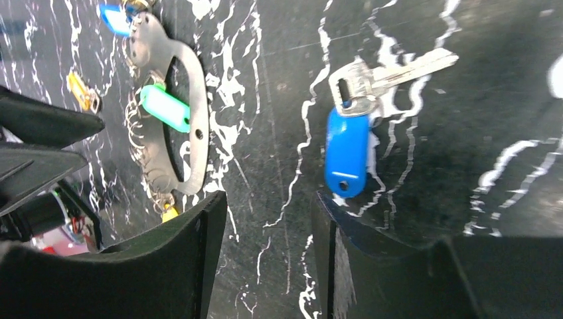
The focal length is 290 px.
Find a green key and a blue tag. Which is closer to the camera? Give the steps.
Green key: pixel (162, 106), depth ≈ 21.9 cm
Blue tag: pixel (348, 129), depth ≈ 14.2 cm
Compare the depths: 14.2 < 21.9
Closer to the camera: blue tag
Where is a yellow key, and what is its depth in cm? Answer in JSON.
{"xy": [87, 96], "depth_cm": 30.8}
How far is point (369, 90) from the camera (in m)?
0.132
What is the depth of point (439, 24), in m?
0.111
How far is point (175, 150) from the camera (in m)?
0.245
